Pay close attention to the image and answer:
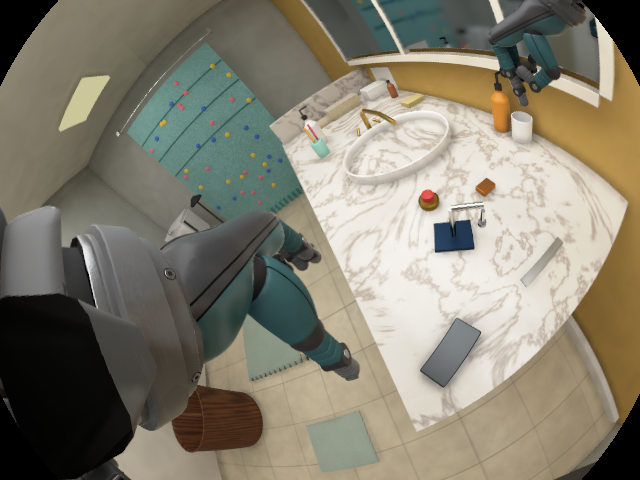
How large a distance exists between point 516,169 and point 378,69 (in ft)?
4.075

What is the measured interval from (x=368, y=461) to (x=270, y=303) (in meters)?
1.525

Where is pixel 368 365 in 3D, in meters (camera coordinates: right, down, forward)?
(0.315, 0.816, 1.202)

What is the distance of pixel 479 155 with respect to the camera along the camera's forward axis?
57.0 cm

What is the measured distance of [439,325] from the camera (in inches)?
16.10

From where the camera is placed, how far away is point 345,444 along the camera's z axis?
91.4cm

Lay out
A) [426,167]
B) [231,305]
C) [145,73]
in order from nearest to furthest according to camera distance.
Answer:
[231,305]
[426,167]
[145,73]

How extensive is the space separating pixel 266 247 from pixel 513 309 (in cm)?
52.6

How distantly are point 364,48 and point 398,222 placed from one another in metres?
1.211

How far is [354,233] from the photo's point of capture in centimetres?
70.4

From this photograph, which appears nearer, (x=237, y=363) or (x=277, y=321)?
(x=277, y=321)

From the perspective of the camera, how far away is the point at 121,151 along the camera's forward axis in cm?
177.3

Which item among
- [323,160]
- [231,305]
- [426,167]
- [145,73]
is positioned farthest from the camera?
[145,73]

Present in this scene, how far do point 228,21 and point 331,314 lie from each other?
3178 millimetres

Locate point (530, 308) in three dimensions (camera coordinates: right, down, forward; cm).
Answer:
(46.7, 15.2, 29.1)

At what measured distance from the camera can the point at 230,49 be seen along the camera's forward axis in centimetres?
155.4

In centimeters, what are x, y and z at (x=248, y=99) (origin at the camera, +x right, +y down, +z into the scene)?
(-73.4, -144.3, 178.3)

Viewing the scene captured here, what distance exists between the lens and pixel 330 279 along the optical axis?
176.4 centimetres

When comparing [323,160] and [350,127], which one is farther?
[350,127]

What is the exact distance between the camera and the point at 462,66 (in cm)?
56.2

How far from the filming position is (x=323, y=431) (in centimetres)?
103.4

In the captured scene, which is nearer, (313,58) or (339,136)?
(339,136)

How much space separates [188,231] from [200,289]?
2.713 metres
